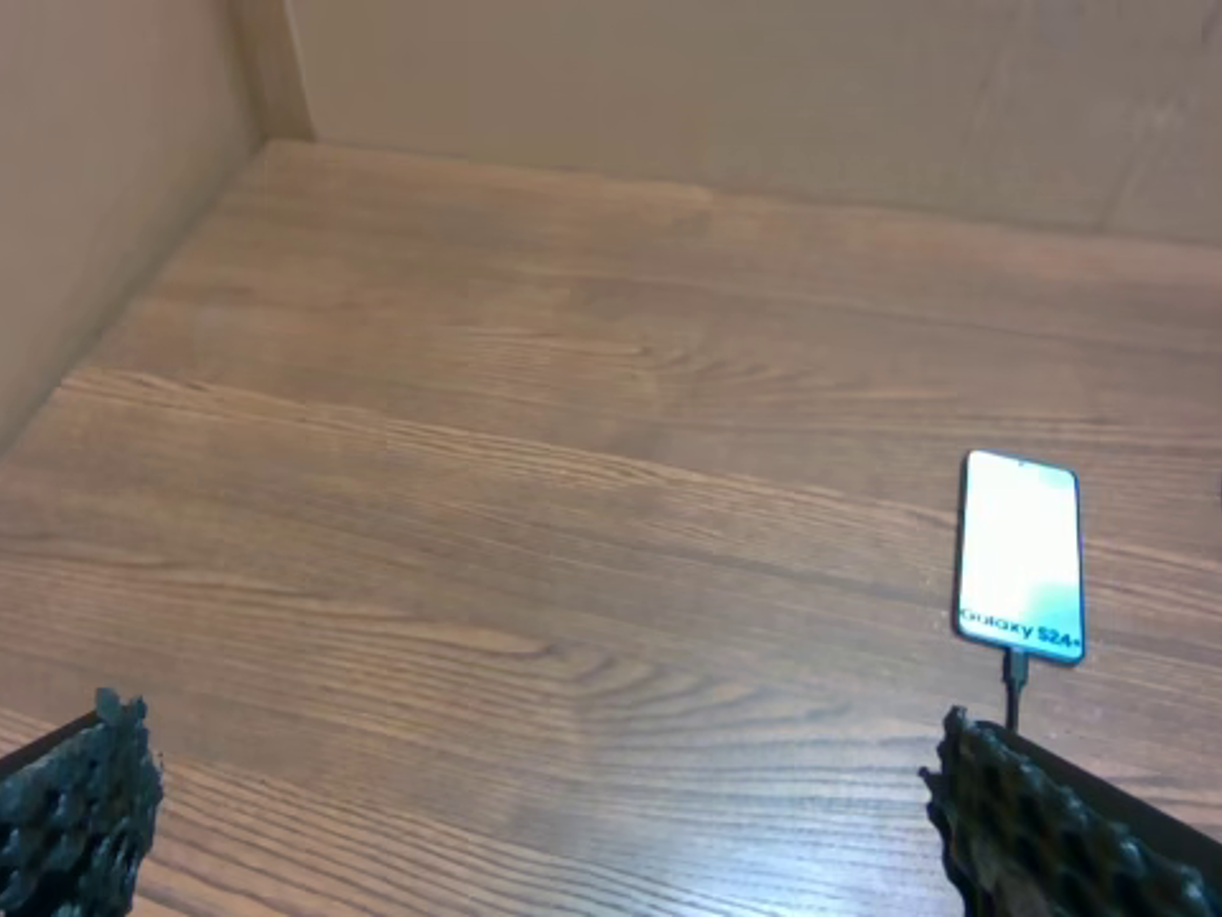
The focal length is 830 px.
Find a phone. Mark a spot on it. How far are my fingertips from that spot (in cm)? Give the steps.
Where the fingertips would meet: at (543, 752), depth ≈ 9.5 cm
Phone: at (1022, 612), depth ≈ 52.6 cm
Forward = object depth − fingertip depth = 52.6 − 9.5 = 43.1 cm
Right of the fingertips ≈ 30.2 cm
Down from the fingertips ≈ 6.4 cm
Total distance = √(forward² + right² + down²) = √(43.1² + 30.2² + 6.4²) = 53.0 cm
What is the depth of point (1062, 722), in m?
0.485
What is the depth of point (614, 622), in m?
0.532
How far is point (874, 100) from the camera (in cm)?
74.6
